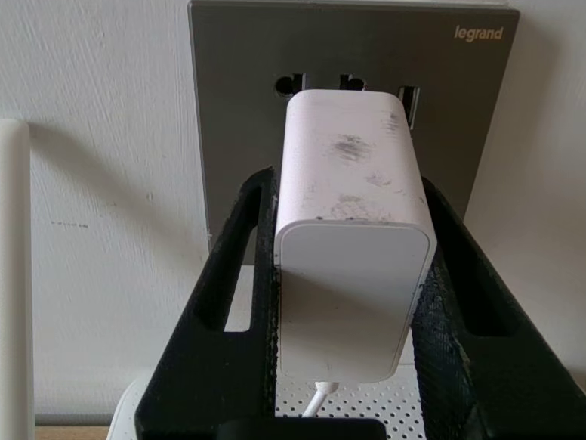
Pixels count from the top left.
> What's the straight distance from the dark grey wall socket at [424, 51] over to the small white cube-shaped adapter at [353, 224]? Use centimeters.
About 6.6 cm.
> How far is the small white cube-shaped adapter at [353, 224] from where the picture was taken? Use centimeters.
About 9.2 cm.
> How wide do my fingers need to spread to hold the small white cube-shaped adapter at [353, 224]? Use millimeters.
About 31 mm.
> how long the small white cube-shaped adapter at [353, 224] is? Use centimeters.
About 7.1 cm.
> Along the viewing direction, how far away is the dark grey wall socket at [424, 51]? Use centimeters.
About 13.4 cm.
